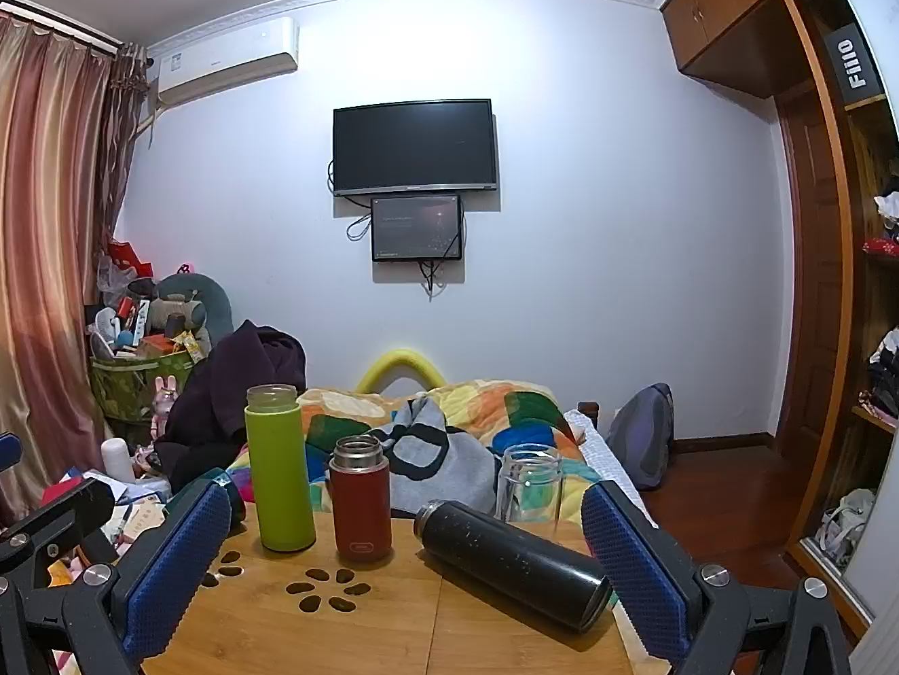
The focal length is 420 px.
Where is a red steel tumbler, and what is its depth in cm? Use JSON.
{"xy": [356, 467], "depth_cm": 39.8}
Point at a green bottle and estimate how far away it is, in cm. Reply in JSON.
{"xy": [273, 414], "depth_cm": 40.2}
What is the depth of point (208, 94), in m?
1.794
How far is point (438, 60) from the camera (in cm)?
161.6
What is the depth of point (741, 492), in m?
1.400
